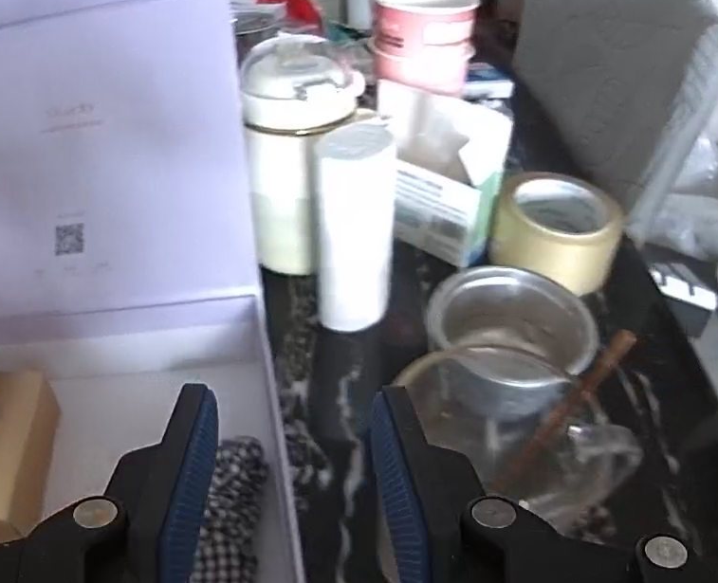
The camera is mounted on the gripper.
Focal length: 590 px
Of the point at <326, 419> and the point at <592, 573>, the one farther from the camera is the point at <326, 419>.
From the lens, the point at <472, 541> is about 0.08m away.
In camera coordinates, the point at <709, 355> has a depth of 1.33m.
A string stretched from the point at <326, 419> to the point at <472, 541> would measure 0.27m.
